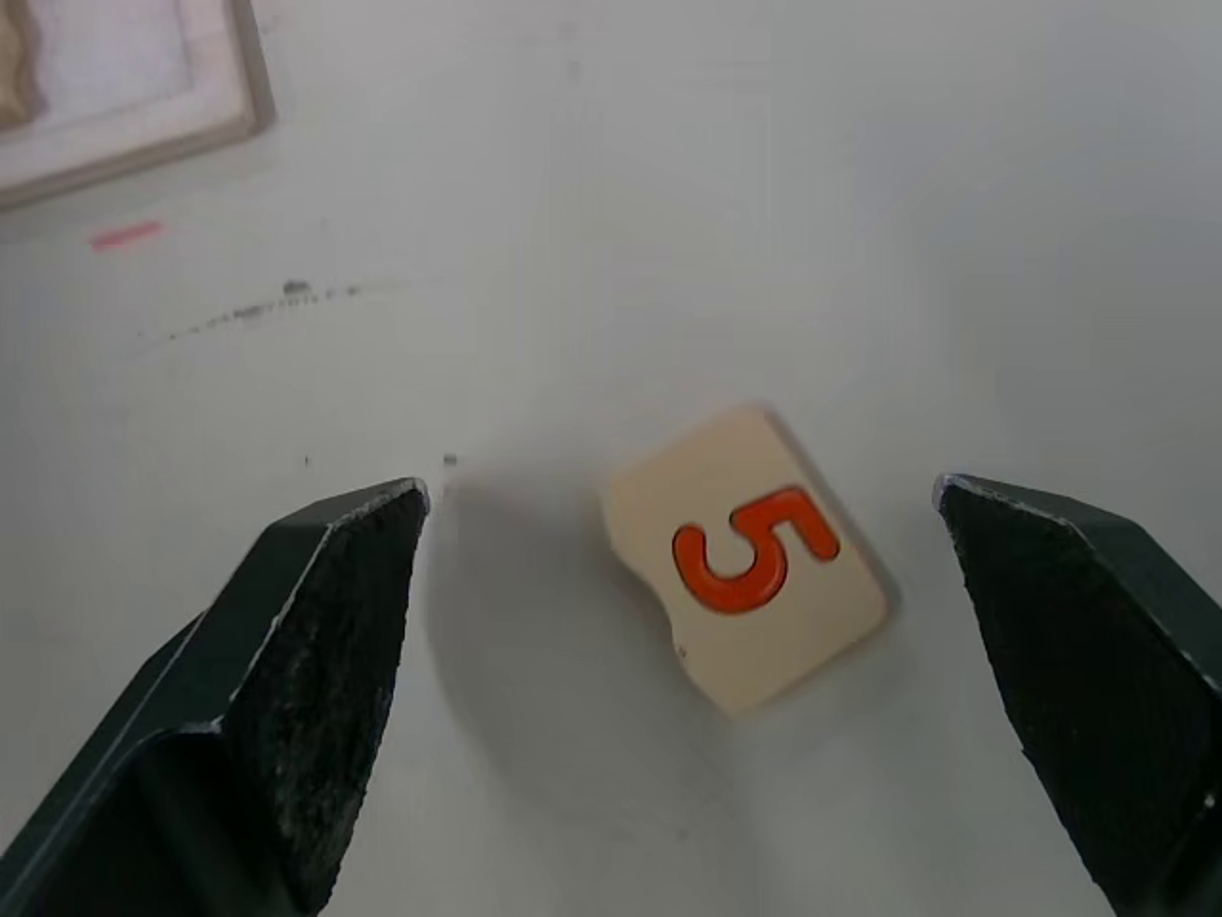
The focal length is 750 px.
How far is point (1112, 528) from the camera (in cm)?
7.3
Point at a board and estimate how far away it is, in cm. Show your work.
Location: (718, 520)
Edge pixels: (675, 443), (810, 672)
Size in the image = √((810 - 675)² + (672 - 443)²) = 266 px
Real size ≈ 3.6 cm
Distance from the camera = focal length · real size / size in the image = 750 · 3.6 / 266 = 10.2 cm
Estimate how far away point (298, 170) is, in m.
0.125
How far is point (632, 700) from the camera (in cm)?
9.7
